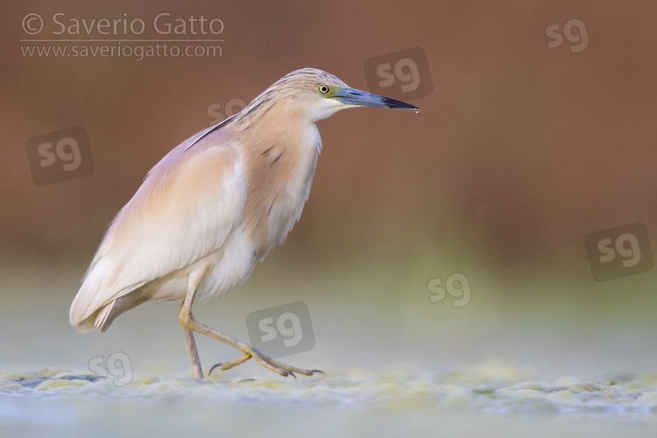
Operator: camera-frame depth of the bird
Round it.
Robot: Estimated at 96 cm.
